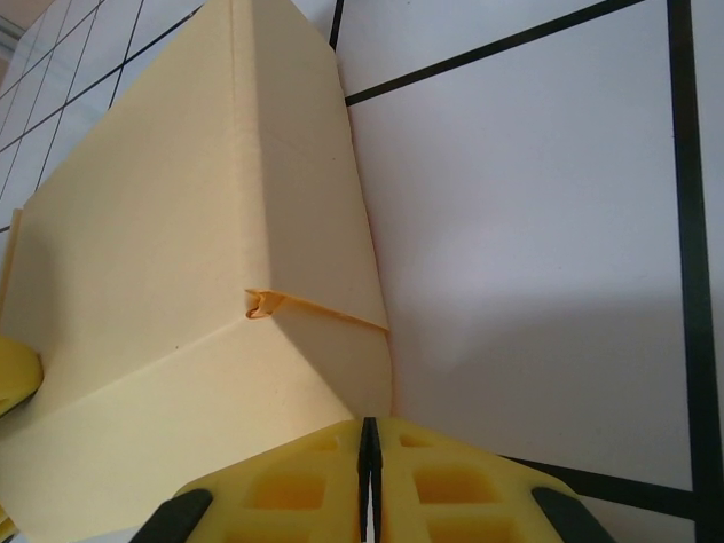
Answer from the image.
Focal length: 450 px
How far off is the spot at (658, 65) from whoever took this picture? Reply in plain English.
Answer: The spot at (658, 65) sits about 3.6 inches away.
Could you estimate how far the spot at (565, 493) is from the camera? Reply in plain English.
Answer: Roughly 2.4 inches from the viewpoint.
Is the spot at (344, 427) or the spot at (433, 346) the nearer one? Reply in plain English.
Answer: The spot at (344, 427) is nearer the lens.
